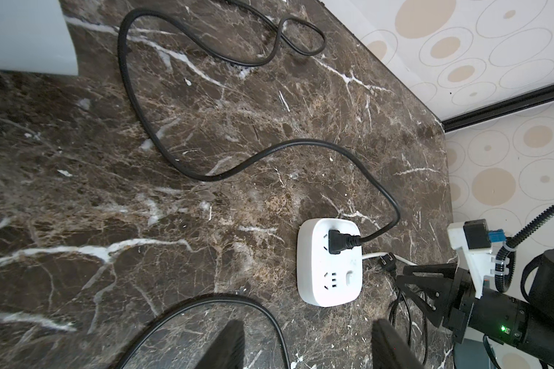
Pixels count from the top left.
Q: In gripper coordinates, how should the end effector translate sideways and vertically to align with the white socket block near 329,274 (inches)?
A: 1.1 in to the right / 4.8 in down
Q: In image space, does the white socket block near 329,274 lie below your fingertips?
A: no
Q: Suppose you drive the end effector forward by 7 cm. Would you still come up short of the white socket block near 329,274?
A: yes
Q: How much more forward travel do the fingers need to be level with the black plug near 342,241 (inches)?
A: 7.0 in
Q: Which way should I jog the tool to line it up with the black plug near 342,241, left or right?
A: right
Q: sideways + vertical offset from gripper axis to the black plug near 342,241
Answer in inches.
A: 1.7 in to the right / 3.6 in down
